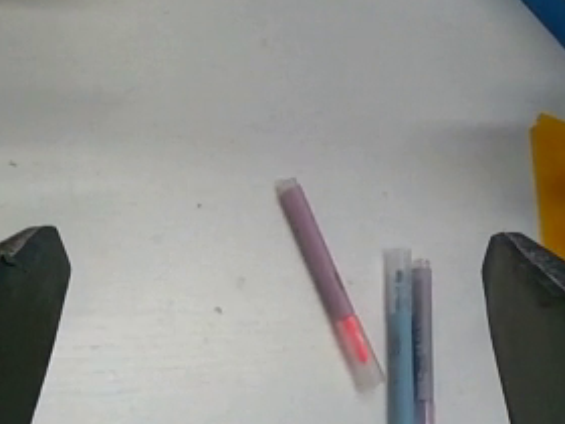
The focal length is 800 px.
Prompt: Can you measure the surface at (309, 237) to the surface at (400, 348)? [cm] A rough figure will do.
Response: About 8 cm, straight-line.

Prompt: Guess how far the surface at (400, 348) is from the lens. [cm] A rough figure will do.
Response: Approximately 43 cm.

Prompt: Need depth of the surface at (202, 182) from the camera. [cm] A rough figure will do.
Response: 42 cm.

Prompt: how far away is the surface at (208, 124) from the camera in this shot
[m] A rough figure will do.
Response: About 0.44 m.

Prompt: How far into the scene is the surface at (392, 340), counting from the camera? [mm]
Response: Depth: 439 mm.

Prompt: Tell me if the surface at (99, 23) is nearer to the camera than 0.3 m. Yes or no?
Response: No

